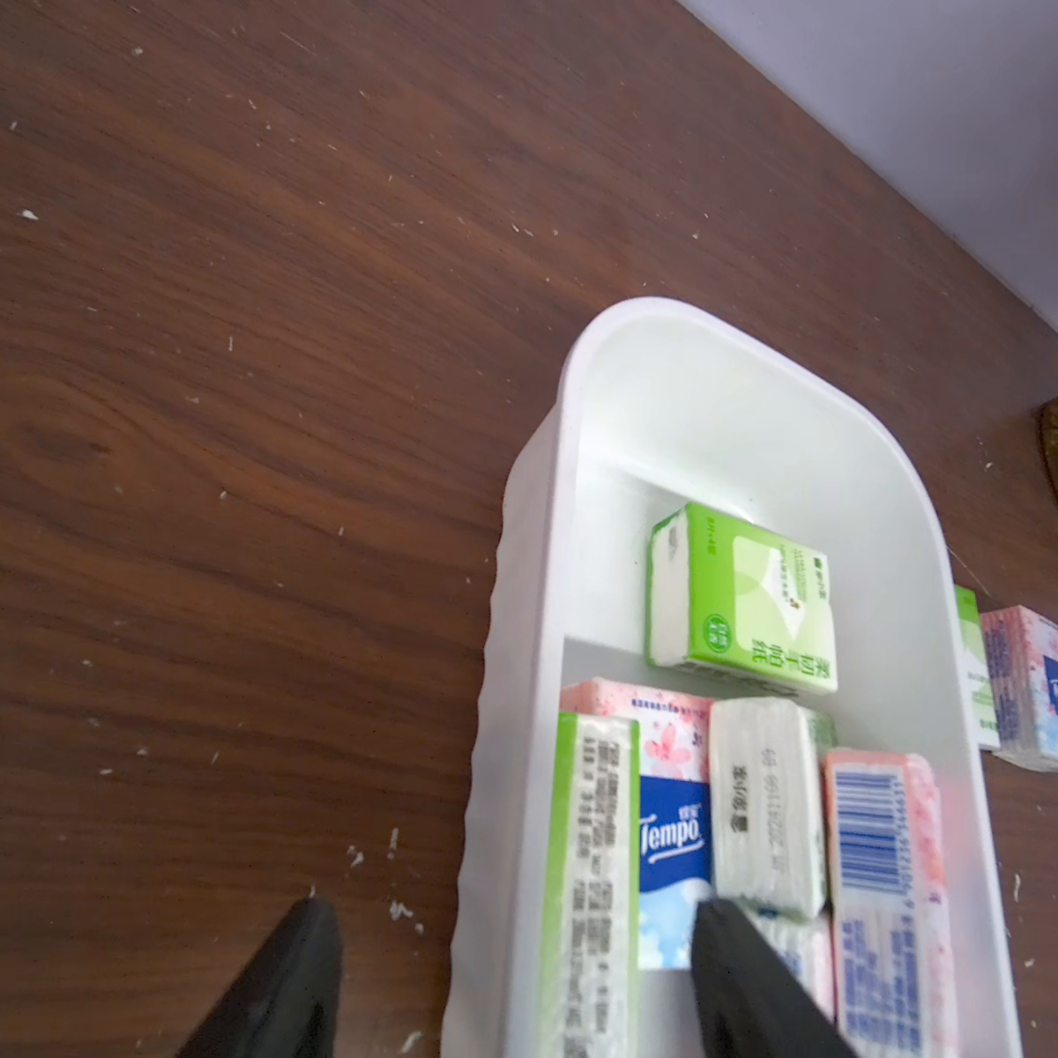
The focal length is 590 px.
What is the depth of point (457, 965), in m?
0.16
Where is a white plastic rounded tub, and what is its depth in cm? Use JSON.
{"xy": [685, 416], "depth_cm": 21.5}
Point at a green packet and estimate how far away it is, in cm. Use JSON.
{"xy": [738, 589], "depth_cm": 20.6}
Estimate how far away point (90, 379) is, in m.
0.16
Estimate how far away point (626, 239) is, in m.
0.28
